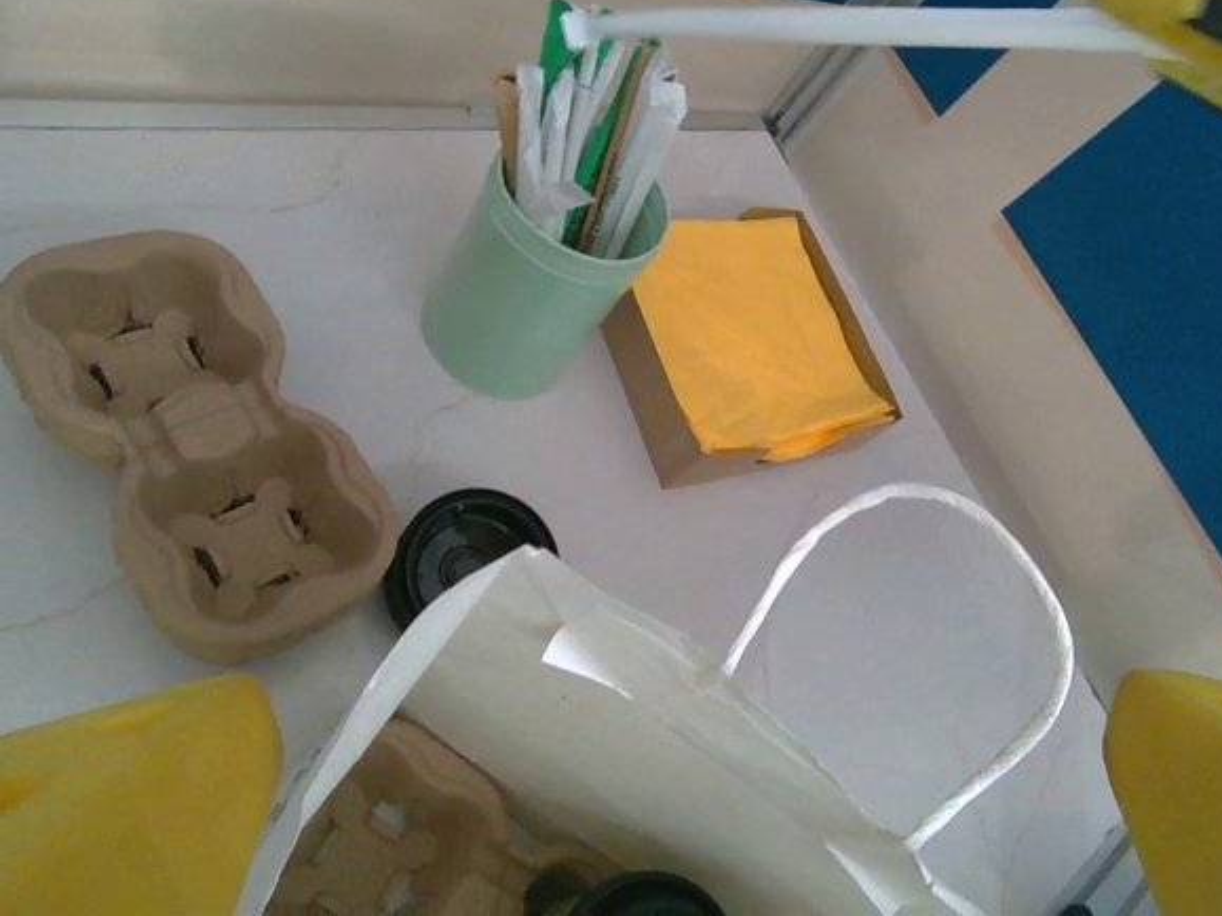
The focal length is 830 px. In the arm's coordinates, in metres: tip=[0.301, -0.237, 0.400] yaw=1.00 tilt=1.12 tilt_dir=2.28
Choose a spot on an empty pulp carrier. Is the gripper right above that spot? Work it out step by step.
Empty pulp carrier: at (193, 452)
Where the gripper would land: (271, 901)
Error right in the image ≈ -0.083 m
Error up in the image ≈ 0.169 m
Image right, in the arm's axes = (cos(yaw), sin(yaw)) = (cos(1.00), sin(1.00)) = (0.540, 0.841)
Image up, in the arm's axes = (-sin(yaw), cos(yaw)) = (-0.841, 0.540)
Move = error right * image right + error up * image up = -0.083 * (0.540, 0.841) + 0.169 * (-0.841, 0.540) = (-0.187, 0.021) m
New position = tip + move = (0.301, -0.237) + (-0.187, 0.021) = (0.114, -0.216) m
Length of the move = sqrt((-0.187)^2 + 0.021^2) = 0.188 m
Lined up (within 0.02 m)? 0.188 >= 0.02, so no
